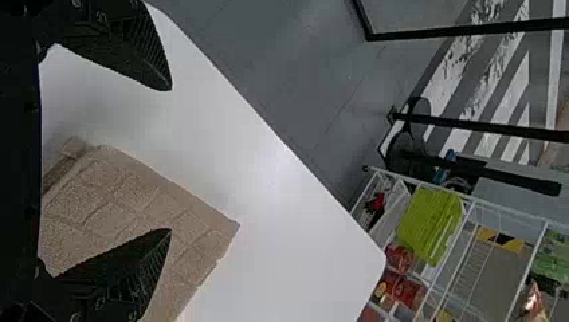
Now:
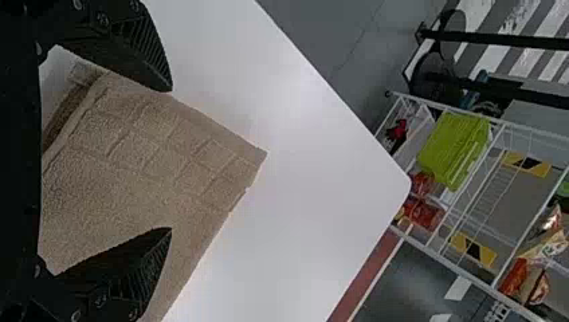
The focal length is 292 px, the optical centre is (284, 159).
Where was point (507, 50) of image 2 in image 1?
[470, 133]
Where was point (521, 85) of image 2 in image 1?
[485, 164]
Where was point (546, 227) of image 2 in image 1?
[528, 307]
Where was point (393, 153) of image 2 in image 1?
[372, 227]
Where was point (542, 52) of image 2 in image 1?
[500, 137]
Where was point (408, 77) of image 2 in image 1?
[383, 153]
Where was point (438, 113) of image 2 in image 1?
[413, 188]
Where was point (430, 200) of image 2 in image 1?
[411, 276]
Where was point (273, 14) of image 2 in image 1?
[258, 93]
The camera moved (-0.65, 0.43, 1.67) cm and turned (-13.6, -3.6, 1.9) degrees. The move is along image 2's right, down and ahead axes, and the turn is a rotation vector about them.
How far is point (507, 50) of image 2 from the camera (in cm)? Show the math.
Match in image 1: (470, 133)
Lens distortion: small
Without the rotation = (470, 133) rotated by (13.6, 3.6, -1.9) degrees = (506, 50)
Shift in x = 506 - 507 = -1 px, too small to triangulate
Estimated depth: about 261.4 cm
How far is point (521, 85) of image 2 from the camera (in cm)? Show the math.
Match in image 1: (485, 164)
Lens distortion: small
Without the rotation = (485, 164) rotated by (13.6, 3.6, -1.9) degrees = (518, 85)
Shift in x = 518 - 521 = -3 px, too small to triangulate
Estimated depth: about 204.5 cm
